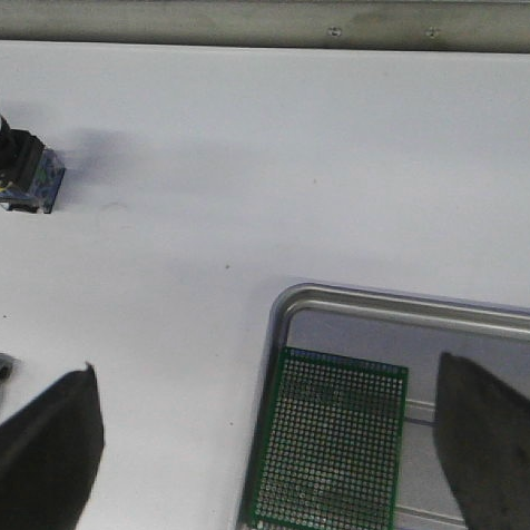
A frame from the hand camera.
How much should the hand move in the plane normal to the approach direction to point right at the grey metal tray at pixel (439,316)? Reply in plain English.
The sideways and vertical offset from the gripper's axis to the grey metal tray at pixel (439,316) is 3.3 inches right and 1.9 inches down.
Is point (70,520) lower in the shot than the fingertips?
Yes.
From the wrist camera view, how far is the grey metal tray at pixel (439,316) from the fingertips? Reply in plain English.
The separation between the fingertips and the grey metal tray at pixel (439,316) measures 6.5 inches.
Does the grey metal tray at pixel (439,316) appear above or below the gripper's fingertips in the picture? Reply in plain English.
The grey metal tray at pixel (439,316) appears above the gripper's fingertips in the picture.
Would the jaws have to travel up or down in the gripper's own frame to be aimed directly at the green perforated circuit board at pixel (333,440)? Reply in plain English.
To aim directly at the green perforated circuit board at pixel (333,440), the end effector must shift, in its own frame, down.
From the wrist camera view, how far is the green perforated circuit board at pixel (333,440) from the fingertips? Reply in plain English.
The separation between the fingertips and the green perforated circuit board at pixel (333,440) measures 5.5 inches.
